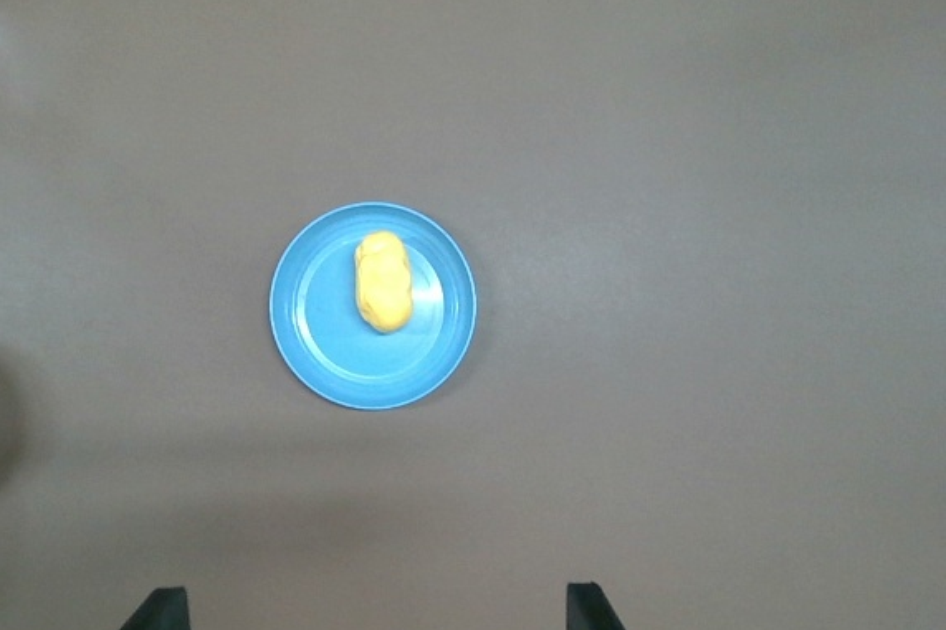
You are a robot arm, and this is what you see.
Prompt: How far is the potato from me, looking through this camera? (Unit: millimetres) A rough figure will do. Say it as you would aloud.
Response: Five hundred ninety millimetres

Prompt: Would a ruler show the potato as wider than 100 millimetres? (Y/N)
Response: N

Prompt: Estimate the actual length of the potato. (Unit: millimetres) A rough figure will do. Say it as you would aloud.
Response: Ninety-two millimetres

